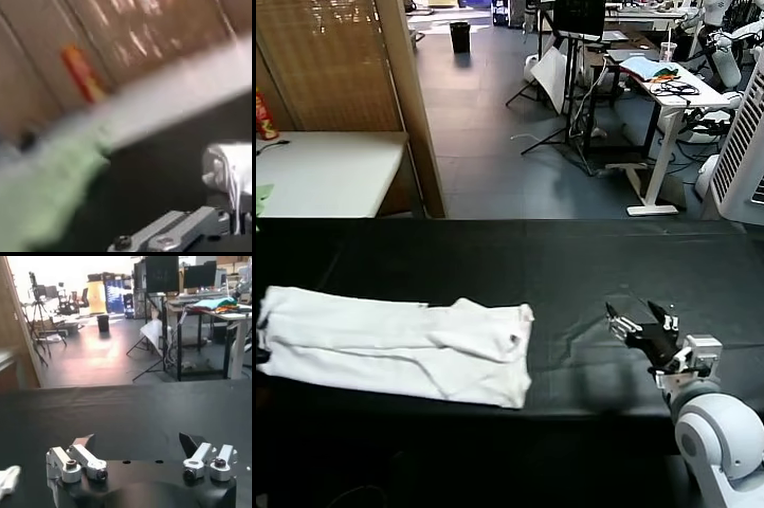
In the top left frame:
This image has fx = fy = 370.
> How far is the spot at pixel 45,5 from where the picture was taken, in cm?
~141.9 cm
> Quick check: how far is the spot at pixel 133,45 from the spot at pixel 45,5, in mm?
~340 mm
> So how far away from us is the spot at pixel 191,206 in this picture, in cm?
~39.4 cm
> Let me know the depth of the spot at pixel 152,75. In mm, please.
~1206 mm
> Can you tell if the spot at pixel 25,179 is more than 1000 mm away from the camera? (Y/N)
N
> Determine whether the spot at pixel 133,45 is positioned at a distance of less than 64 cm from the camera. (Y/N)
N
